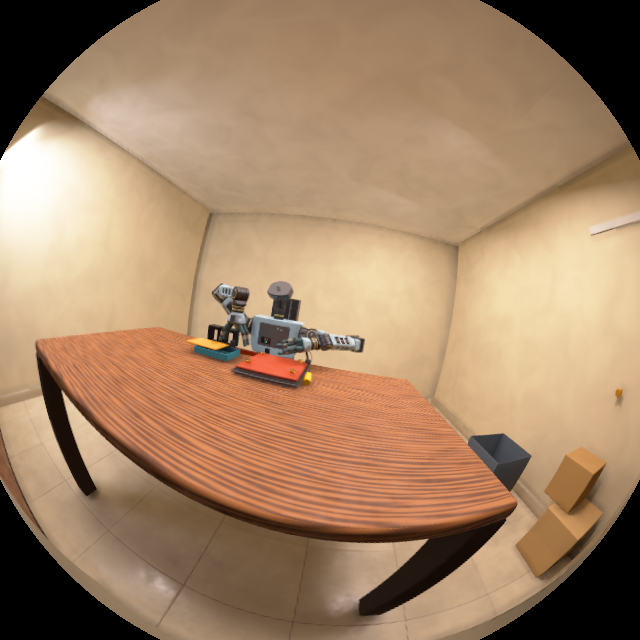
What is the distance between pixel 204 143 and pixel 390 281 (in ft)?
9.756

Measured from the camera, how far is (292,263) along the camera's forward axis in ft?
10.438

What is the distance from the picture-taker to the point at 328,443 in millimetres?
425

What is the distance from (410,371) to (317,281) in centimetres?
199.3

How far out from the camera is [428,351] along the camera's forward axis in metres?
3.050

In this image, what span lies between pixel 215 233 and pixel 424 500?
4.079m

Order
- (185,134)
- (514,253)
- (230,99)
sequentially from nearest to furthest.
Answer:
(230,99) < (185,134) < (514,253)

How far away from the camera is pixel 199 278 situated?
333.6cm

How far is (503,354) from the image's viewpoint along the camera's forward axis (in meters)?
1.601

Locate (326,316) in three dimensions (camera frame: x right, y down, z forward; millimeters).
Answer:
(96, -51, 3169)

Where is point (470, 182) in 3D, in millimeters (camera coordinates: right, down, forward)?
(1403, -1282, 1371)

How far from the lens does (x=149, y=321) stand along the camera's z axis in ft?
7.628

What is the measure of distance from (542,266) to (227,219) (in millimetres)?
4352

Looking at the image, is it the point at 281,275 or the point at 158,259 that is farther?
the point at 281,275

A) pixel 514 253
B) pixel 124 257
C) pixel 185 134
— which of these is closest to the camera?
pixel 185 134

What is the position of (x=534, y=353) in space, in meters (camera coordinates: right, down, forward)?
(1.826, 0.285, 1.168)

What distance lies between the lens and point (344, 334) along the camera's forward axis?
315.6 centimetres

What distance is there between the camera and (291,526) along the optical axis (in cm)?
20.1

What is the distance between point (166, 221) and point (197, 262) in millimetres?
1152

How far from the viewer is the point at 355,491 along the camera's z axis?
0.917 feet

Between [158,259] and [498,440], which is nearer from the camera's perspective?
[498,440]

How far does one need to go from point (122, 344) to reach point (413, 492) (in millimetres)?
1137

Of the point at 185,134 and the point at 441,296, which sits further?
the point at 441,296
